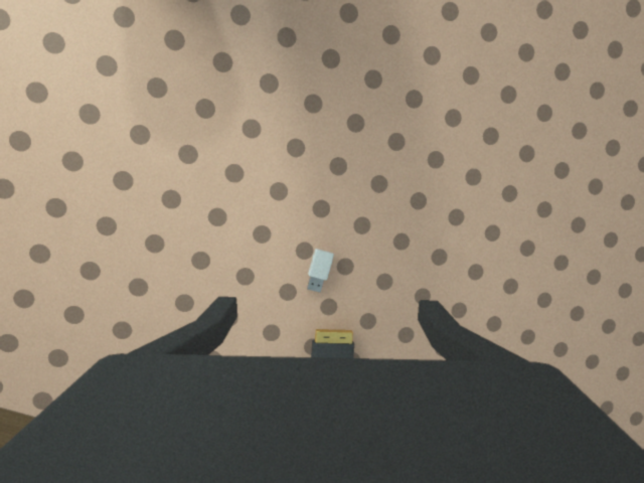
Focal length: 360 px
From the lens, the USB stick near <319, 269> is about three hundred one millimetres away.
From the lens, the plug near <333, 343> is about three hundred eight millimetres away.
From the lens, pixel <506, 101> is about three hundred thirteen millimetres away.
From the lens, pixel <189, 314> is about three hundred millimetres away.
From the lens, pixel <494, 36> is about three hundred six millimetres away.
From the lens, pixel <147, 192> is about two hundred eighty-five millimetres away.
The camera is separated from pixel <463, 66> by three hundred five millimetres.
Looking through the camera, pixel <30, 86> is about two hundred sixty-six millimetres away.
